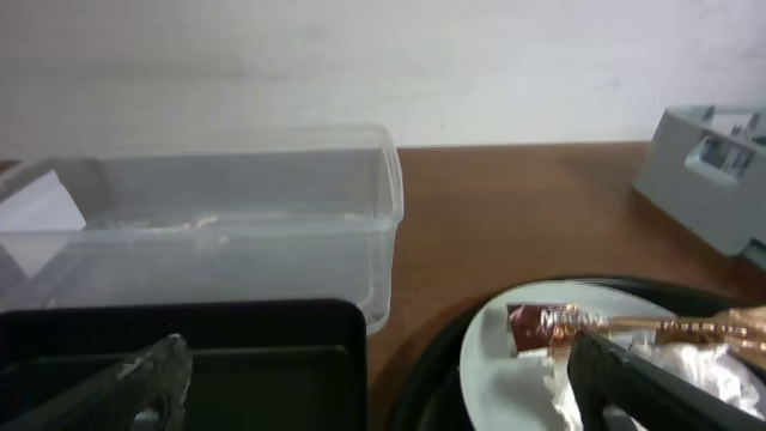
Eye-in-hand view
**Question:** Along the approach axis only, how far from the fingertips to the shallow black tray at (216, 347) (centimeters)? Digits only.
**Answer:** 14.4

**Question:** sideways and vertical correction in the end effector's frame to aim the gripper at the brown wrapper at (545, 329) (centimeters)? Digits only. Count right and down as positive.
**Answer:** [10.9, 11.1]

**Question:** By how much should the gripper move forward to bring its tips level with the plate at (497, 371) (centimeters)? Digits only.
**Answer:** 11.8

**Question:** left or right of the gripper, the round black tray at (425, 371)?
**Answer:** right

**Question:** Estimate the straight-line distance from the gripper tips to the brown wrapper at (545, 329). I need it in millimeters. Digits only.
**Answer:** 203

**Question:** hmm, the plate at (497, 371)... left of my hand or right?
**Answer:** right

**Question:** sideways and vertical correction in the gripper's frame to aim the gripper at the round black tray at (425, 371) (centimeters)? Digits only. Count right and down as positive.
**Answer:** [2.8, 13.1]

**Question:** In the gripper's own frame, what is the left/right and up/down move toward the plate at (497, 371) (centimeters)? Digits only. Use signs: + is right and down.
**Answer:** [7.7, 13.6]

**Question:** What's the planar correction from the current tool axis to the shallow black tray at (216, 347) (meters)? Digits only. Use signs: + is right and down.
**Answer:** [-0.124, 0.141]

